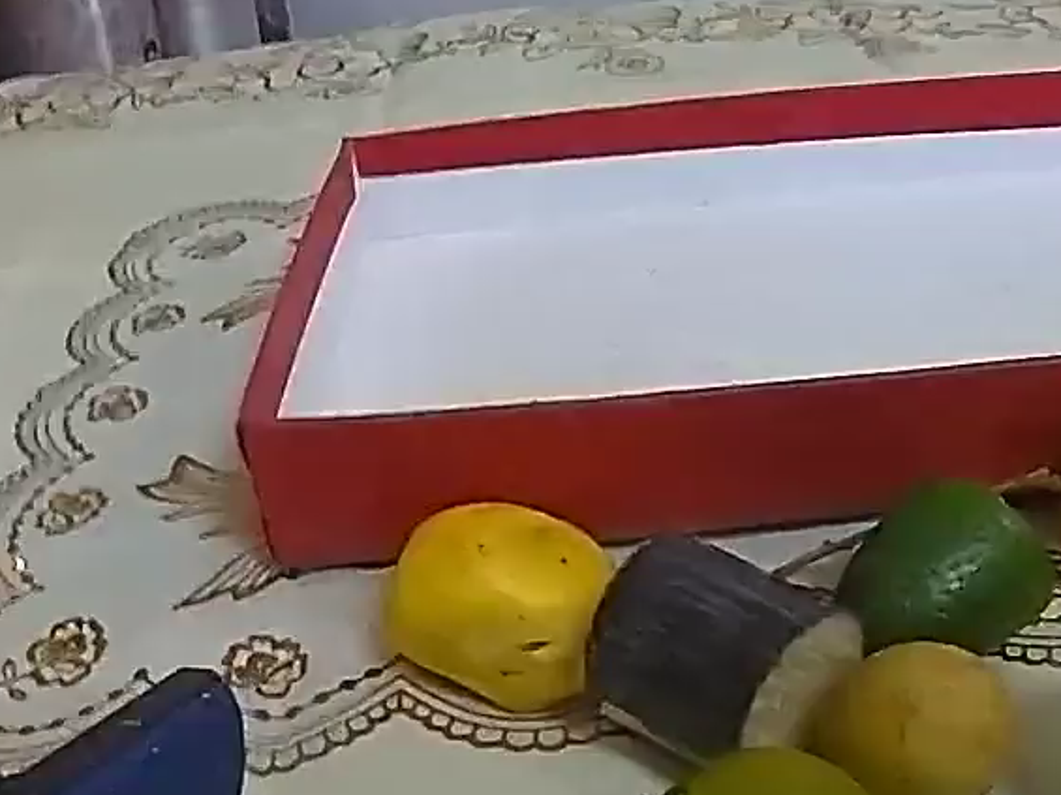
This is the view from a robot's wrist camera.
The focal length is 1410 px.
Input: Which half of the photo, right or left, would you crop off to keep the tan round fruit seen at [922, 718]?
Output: Left.
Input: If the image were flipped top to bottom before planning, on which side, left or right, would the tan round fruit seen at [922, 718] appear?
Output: Right.
